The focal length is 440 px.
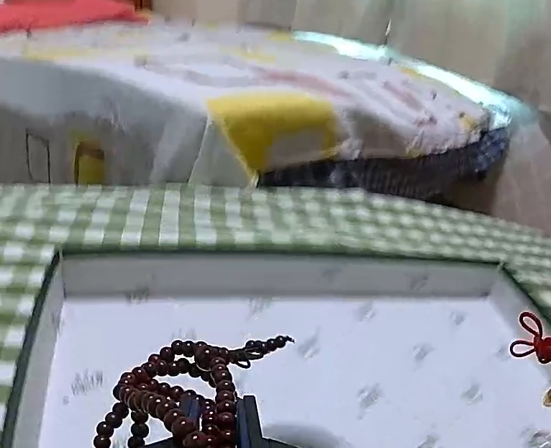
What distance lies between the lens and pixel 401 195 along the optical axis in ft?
3.125

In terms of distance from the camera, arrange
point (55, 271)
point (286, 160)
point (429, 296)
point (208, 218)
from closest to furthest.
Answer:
1. point (55, 271)
2. point (429, 296)
3. point (208, 218)
4. point (286, 160)

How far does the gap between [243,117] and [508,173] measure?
4.737 feet

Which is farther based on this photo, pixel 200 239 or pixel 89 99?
pixel 89 99

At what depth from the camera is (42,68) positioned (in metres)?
0.655

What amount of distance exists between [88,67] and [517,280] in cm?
59.5

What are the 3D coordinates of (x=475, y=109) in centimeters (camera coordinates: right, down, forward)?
(66.6, -39.7, 134.0)

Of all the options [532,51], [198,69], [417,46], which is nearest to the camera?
[198,69]

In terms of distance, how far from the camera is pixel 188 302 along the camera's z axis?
0.269 metres

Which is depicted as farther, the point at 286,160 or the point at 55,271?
the point at 286,160

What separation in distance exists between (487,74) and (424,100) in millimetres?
516

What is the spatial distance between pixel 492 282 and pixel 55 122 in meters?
0.638

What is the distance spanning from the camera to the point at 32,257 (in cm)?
28.3

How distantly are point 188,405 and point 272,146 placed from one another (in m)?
0.450

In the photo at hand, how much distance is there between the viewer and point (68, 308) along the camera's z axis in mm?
242

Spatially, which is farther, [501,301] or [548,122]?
[548,122]

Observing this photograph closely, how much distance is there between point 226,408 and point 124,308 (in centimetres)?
16.9

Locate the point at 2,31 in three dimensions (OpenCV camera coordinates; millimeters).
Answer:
(-1081, -864, 1475)

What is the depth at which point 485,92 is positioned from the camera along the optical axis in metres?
1.535

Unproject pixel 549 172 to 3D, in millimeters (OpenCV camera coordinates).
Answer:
(1052, -240, 1462)

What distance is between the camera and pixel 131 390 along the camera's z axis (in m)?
0.112

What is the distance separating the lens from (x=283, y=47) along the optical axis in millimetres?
1323

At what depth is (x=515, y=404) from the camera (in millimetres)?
238
